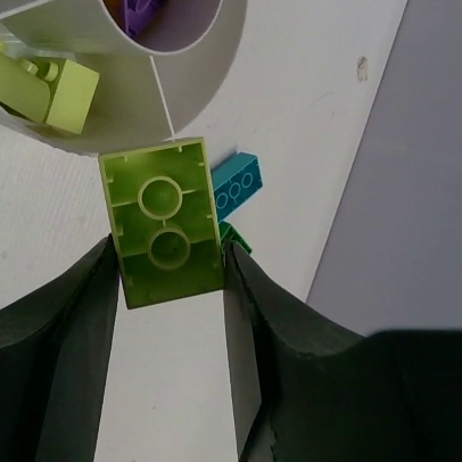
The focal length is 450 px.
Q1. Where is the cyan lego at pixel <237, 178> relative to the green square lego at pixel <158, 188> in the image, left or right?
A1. right

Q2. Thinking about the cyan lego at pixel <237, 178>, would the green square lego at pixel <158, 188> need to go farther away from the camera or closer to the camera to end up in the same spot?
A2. farther

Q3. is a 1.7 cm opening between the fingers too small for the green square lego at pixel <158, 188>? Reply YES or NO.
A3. YES

